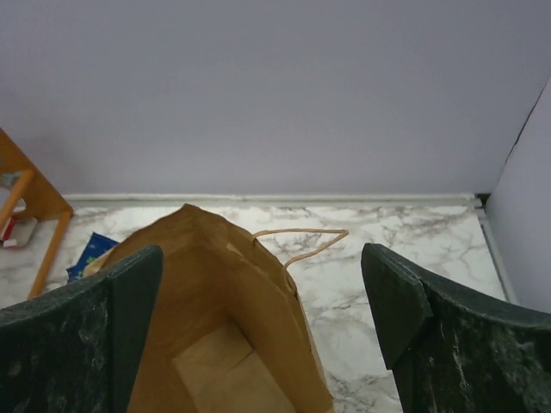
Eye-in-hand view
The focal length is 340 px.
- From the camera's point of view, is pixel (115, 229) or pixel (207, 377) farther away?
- Pixel (115, 229).
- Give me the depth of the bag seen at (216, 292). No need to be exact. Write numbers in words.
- Fifty centimetres.
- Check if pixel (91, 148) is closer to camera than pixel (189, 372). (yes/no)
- No.
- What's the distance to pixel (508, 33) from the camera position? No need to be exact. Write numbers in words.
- Forty-eight centimetres.
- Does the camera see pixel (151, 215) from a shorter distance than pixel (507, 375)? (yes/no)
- No.
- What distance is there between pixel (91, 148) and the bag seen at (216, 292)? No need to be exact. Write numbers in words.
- Forty-seven centimetres.
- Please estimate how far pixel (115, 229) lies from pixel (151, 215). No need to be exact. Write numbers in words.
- Nine centimetres.
